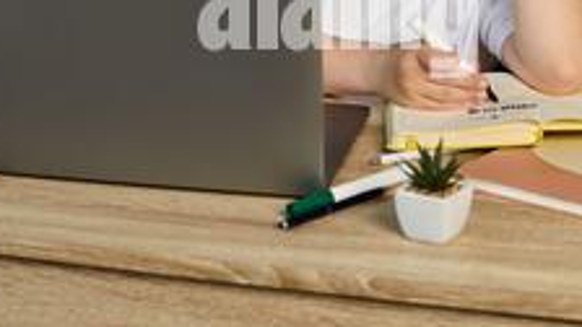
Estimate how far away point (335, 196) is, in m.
1.524
